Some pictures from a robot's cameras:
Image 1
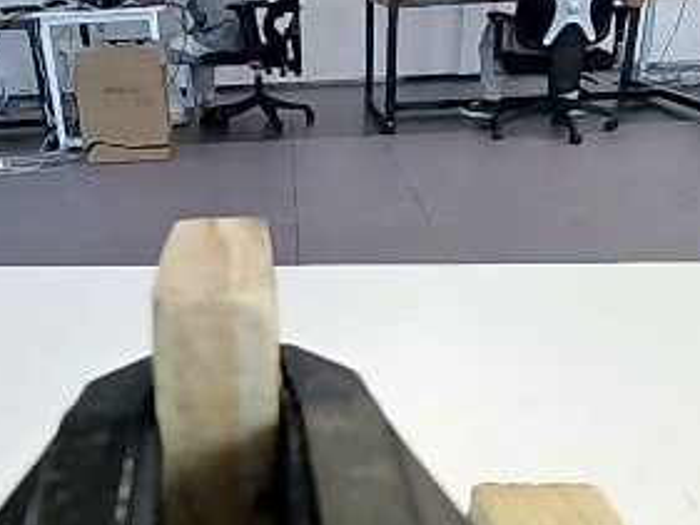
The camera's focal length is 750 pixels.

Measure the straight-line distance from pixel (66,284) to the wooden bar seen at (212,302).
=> Around 0.305 metres
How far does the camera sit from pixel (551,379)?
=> Around 0.284 metres
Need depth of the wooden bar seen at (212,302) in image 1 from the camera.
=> Around 0.071 metres
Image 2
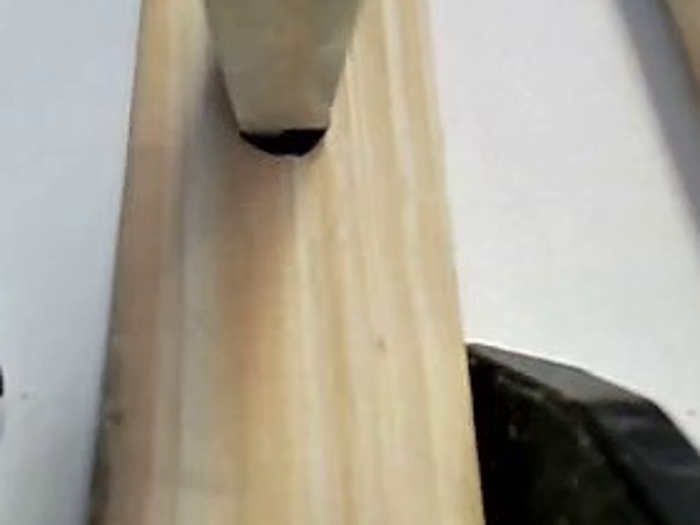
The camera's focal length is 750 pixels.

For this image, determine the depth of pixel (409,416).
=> Around 0.081 metres
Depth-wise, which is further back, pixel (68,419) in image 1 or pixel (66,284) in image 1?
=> Pixel (66,284) in image 1
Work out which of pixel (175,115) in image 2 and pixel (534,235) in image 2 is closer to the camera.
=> Pixel (175,115) in image 2
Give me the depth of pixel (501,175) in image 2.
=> Around 0.122 metres
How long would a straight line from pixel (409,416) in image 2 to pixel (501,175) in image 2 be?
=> Around 0.053 metres
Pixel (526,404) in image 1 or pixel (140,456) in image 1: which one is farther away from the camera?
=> Pixel (526,404) in image 1
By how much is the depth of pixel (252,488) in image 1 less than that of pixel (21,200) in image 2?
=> 0.041 metres
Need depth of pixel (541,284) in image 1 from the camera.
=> Around 0.354 metres
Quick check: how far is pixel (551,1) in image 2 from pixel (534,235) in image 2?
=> Around 0.047 metres
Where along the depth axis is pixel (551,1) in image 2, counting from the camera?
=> Around 0.139 metres
